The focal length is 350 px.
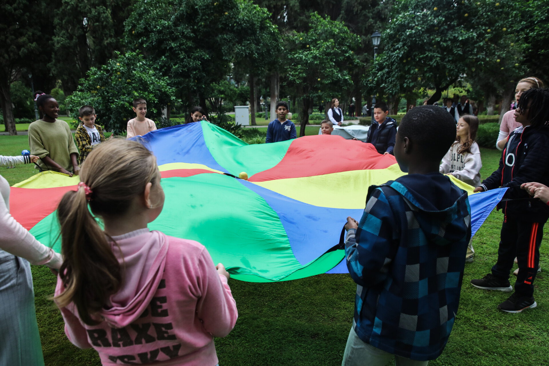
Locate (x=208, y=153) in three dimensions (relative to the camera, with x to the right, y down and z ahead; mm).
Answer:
(-730, -326, 3855)

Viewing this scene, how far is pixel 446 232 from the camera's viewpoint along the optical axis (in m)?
1.20

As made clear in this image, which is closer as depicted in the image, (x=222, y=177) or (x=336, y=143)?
(x=222, y=177)

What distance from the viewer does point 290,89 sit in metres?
18.6

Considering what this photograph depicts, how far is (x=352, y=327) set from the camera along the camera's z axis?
4.64ft

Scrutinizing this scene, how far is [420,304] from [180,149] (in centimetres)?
315

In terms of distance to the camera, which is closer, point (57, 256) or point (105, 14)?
point (57, 256)

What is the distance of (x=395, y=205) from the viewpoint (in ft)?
3.89

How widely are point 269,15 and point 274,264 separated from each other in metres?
12.1

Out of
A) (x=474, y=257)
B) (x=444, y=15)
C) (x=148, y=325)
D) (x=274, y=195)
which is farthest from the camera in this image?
(x=444, y=15)

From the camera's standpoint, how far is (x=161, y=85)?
9.53 metres

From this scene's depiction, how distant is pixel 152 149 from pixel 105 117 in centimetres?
560

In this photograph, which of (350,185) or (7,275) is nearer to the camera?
(7,275)

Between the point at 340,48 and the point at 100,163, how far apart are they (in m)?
14.1

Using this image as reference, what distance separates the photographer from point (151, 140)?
13.0 feet

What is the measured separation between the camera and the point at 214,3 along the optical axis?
35.9 ft

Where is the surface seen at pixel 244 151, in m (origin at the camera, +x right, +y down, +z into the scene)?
(-0.35, -0.37, 4.07)

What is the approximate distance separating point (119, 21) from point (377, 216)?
17103 millimetres

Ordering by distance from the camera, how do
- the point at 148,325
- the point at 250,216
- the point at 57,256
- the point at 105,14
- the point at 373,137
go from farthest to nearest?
the point at 105,14, the point at 373,137, the point at 250,216, the point at 57,256, the point at 148,325

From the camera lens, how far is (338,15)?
62.0 feet

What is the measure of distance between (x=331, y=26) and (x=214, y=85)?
5.43m

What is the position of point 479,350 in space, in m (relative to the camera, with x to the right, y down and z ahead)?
(1.41, 1.15, 2.40)

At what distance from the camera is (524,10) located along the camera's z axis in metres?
10.2
